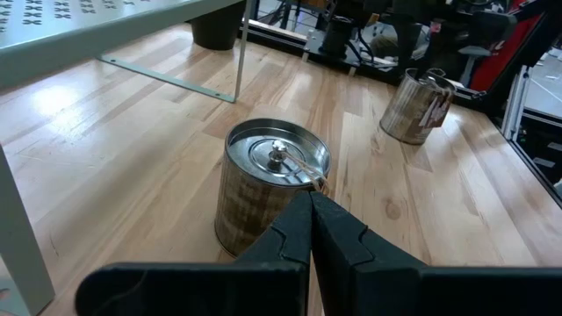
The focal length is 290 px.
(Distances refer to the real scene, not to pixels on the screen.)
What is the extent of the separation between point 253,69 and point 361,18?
0.244 metres

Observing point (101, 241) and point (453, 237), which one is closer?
point (101, 241)

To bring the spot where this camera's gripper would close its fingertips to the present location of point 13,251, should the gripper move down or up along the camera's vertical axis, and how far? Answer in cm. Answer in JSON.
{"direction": "down", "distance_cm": 2.4}

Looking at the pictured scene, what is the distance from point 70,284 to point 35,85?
0.283 m

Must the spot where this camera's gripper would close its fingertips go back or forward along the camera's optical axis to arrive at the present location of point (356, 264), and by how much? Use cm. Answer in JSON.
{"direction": "back", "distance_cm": 5.1}

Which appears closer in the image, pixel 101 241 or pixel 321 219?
pixel 321 219

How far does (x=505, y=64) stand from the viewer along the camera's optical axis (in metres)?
0.607

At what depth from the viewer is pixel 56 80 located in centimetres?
35.8

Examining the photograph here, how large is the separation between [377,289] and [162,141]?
1.016 ft

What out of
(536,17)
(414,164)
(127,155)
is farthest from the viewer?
(536,17)

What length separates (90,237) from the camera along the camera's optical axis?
0.211m

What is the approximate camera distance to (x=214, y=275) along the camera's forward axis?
3.4 centimetres

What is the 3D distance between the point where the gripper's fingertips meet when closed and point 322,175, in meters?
0.081

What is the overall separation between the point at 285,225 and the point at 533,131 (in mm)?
802

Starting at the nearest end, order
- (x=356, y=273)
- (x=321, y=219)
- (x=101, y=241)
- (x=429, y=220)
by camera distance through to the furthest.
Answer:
1. (x=356, y=273)
2. (x=321, y=219)
3. (x=101, y=241)
4. (x=429, y=220)

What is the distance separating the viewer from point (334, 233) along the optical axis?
0.237ft

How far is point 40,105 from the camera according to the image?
1.029 ft

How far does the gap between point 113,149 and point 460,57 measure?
0.436m

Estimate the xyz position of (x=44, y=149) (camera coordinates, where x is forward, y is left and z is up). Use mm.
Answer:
(266, 226, 10)

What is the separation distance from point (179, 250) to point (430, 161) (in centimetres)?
36.8

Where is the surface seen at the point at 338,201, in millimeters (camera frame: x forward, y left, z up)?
(308, -60, -44)

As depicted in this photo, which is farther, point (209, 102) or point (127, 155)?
point (209, 102)

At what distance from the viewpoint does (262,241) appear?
0.068 metres

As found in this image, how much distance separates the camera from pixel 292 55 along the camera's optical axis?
66.0cm

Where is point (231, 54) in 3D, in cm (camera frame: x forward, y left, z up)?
(57.0, 10.4, 21.3)

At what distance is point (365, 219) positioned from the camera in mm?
296

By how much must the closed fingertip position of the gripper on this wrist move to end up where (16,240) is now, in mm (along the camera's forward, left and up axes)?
(22, 135, -19)
